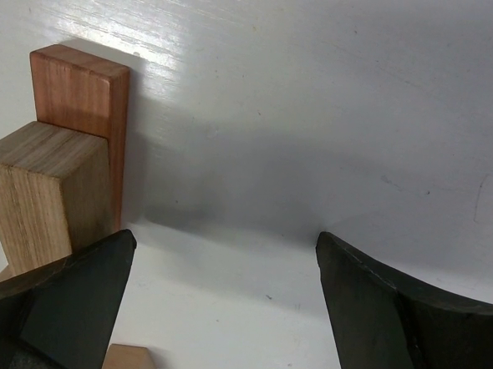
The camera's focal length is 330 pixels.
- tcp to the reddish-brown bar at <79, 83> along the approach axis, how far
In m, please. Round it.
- About 0.02m, forward only.
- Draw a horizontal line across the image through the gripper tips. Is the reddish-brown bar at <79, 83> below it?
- No.
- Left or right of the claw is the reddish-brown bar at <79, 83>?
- For the reddish-brown bar at <79, 83>, it's left.
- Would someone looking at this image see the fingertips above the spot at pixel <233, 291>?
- Yes.
